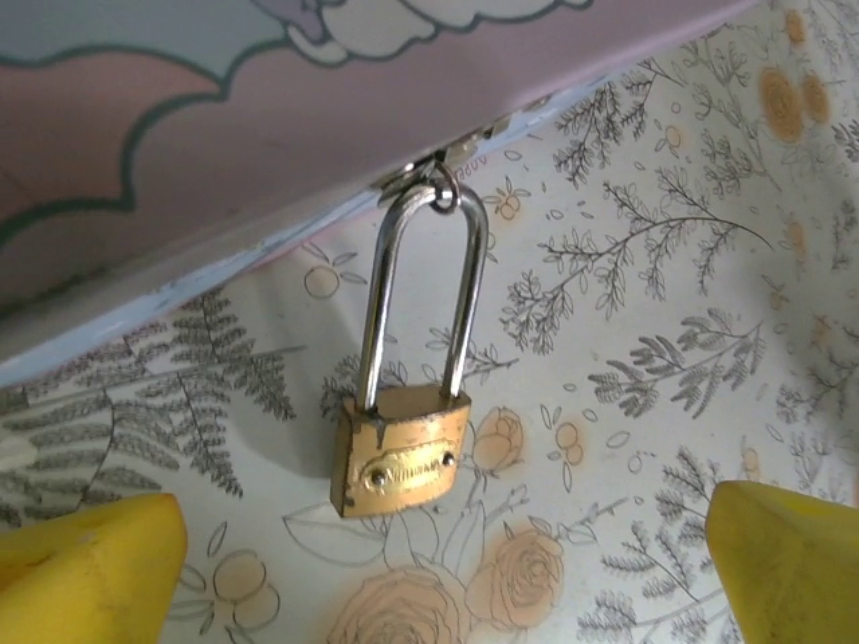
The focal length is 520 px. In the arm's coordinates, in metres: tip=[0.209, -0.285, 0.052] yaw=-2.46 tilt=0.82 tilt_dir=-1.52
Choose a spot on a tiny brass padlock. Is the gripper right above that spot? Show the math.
Tiny brass padlock: pixel (400, 435)
Spot straight below the gripper: (388, 498)
Offset right in the image ~ -0.001 m
Offset up in the image ~ 0.013 m
Image right, in the arm's axes = (cos(yaw), sin(yaw)) = (cos(-2.46), sin(-2.46)) = (-0.777, -0.630)
Image up, in the arm's axes = (-sin(yaw), cos(yaw)) = (0.630, -0.777)
Move = offset right * image right + offset up * image up = -0.001 * (-0.777, -0.630) + 0.013 * (0.630, -0.777) = (0.009, -0.009) m
Target = tip + move = (0.209, -0.285) + (0.009, -0.009) = (0.218, -0.294) m
Length of the move = sqrt(0.009**2 + (-0.009)**2) = 0.013 m
Lined up (within 0.02 m)? 0.013 < 0.02, so yes
